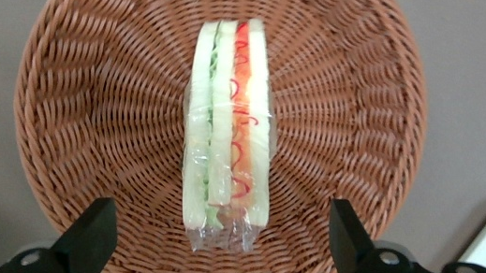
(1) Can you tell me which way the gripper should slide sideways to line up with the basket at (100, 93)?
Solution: Left
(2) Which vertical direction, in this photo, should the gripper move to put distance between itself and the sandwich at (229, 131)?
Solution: Down
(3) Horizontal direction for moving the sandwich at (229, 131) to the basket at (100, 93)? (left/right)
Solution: Left
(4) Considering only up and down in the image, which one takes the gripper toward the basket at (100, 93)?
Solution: Up
